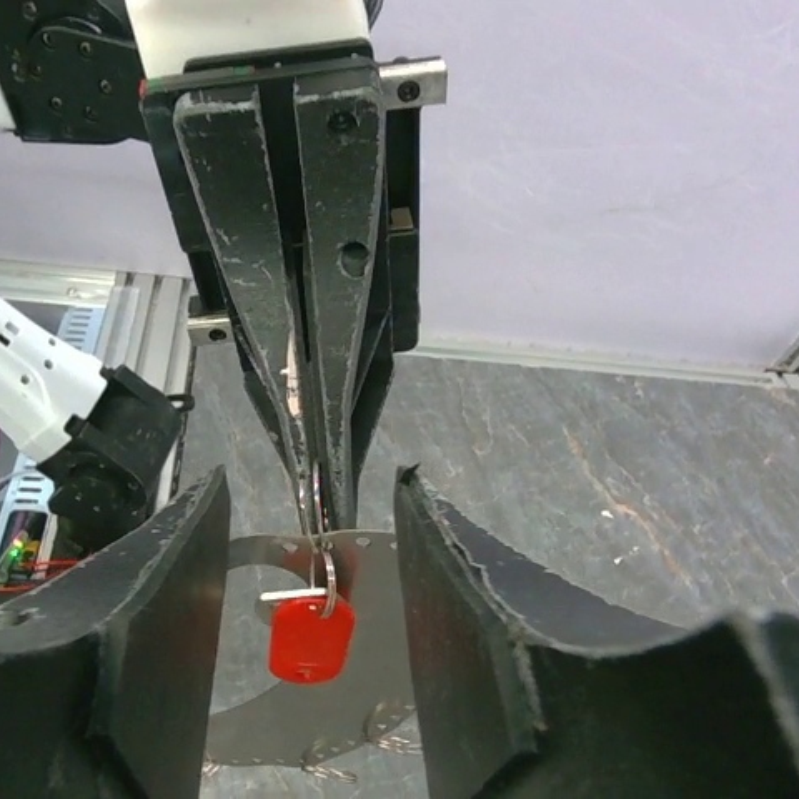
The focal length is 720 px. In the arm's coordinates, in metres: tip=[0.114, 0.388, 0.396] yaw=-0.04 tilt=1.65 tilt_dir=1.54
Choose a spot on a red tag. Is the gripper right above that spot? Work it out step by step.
Red tag: at (310, 640)
Going straight down, the gripper lands at: (280, 607)
Error right in the picture ≈ 0.009 m
Error up in the picture ≈ -0.005 m
Picture right, in the arm's axes = (cos(yaw), sin(yaw)) = (cos(-0.04), sin(-0.04)) = (0.999, -0.040)
Picture up, in the arm's axes = (-sin(yaw), cos(yaw)) = (0.040, 0.999)
Move = error right × picture right + error up × picture up = 0.009 × (0.999, -0.040) + (-0.005) × (0.040, 0.999) = (0.009, -0.005) m
Goal = tip + move = (0.114, 0.388) + (0.009, -0.005) = (0.123, 0.383) m
Length of the move = √(0.009² + (-0.005)²) = 0.010 m
Lined up (within 0.02 m)? 0.010 < 0.02, so yes
